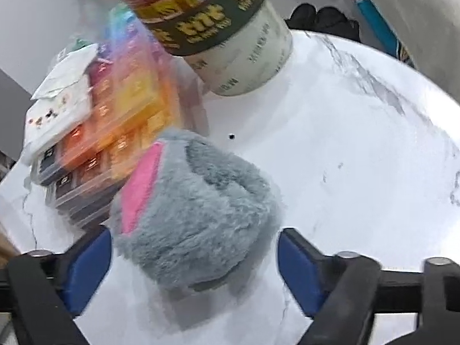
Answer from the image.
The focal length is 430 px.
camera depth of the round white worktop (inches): 8.2
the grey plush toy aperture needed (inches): 3.1
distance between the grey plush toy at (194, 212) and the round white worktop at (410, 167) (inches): 4.7
